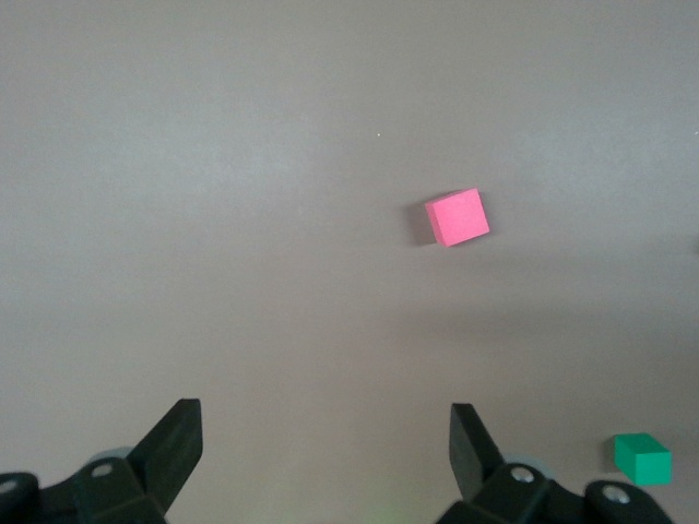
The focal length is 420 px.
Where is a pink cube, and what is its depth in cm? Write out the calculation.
Position in the image: (457, 215)
Edges: (450, 195), (465, 240)
Size in pixels = √((465 − 450)² + (240 − 195)²) = 47 px
Physical size ≈ 6.1 cm
Depth = focal length × physical size ÷ size in pixels = 420 × 6.1 ÷ 47 = 54.5 cm
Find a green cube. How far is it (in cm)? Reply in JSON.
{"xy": [641, 457], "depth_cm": 59.5}
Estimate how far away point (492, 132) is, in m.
0.577
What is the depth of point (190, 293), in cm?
61.9
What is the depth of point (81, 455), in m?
0.661
